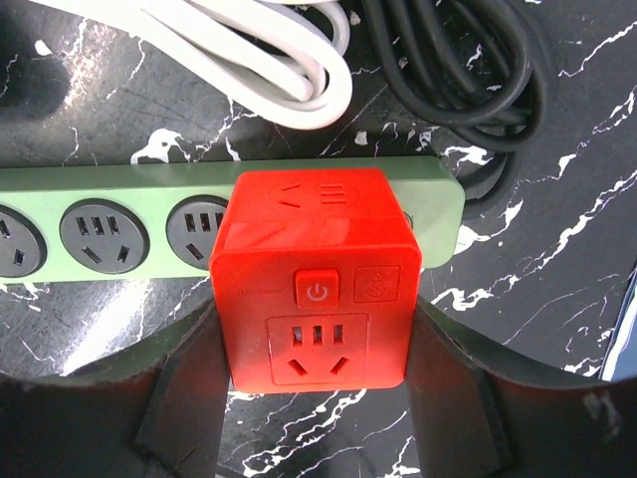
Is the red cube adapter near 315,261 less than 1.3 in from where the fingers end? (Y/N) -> N.
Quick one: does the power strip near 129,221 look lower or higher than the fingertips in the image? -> Higher.
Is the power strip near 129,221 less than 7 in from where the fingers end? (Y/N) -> Y.
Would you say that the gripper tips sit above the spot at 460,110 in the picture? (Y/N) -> N.
